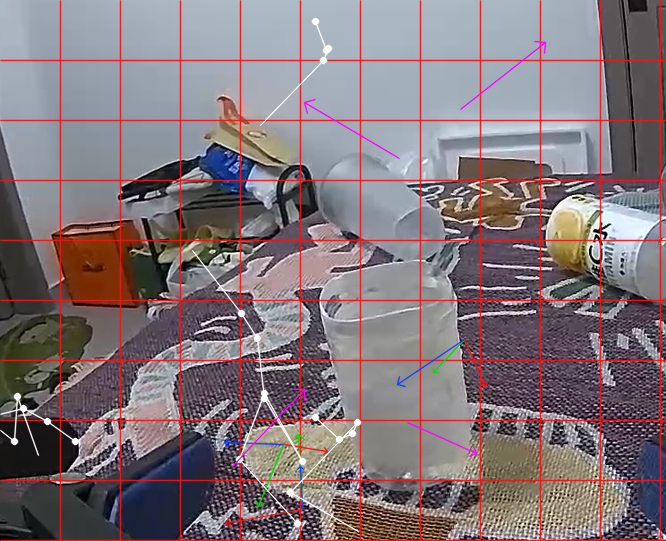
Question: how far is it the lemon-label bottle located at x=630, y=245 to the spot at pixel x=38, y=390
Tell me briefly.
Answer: ~217 centimetres

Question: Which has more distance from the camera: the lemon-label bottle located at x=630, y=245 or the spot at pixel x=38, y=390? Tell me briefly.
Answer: The spot at pixel x=38, y=390, I'd say.

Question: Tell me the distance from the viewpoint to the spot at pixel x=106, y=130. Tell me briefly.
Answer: Maybe 254 centimetres.

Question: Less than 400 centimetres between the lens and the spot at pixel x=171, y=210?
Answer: yes

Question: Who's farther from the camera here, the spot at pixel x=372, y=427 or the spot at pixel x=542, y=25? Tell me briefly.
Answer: Looks like the spot at pixel x=542, y=25.

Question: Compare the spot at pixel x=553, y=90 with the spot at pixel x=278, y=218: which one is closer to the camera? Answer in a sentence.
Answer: The nearer one is the spot at pixel x=553, y=90.

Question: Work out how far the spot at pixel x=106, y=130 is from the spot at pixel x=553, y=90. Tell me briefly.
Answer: About 171 centimetres apart.

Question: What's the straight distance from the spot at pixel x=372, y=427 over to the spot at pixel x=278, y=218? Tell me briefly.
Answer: 186 centimetres or so.

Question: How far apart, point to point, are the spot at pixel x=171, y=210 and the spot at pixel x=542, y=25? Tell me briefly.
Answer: About 138 centimetres.

